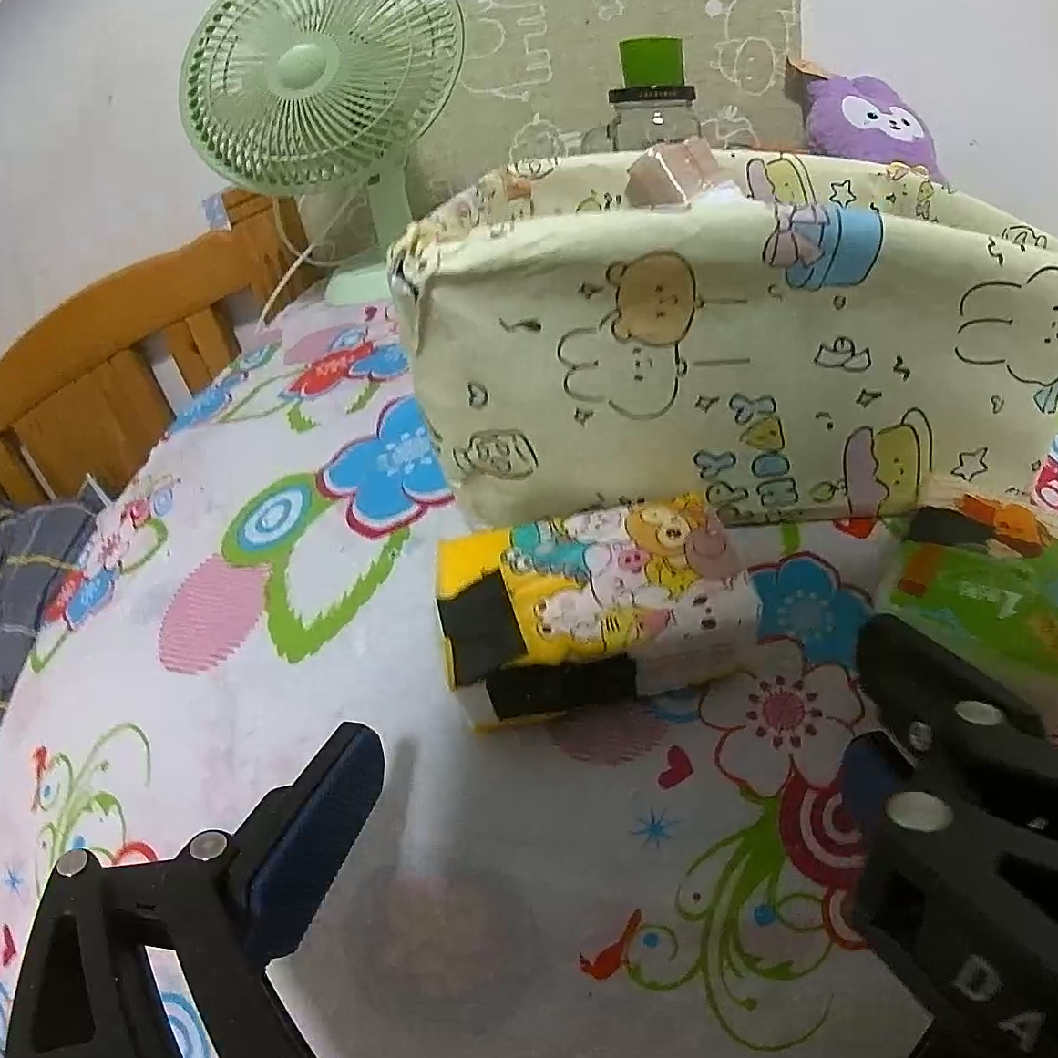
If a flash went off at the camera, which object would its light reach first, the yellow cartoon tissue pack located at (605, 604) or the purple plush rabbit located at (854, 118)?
the yellow cartoon tissue pack
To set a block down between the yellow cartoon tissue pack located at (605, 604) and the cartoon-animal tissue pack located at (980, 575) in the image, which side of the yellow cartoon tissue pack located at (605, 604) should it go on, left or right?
right
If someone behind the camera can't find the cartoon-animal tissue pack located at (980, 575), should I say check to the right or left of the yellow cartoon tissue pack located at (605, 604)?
right
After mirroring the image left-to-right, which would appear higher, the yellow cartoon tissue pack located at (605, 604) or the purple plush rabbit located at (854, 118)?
the purple plush rabbit
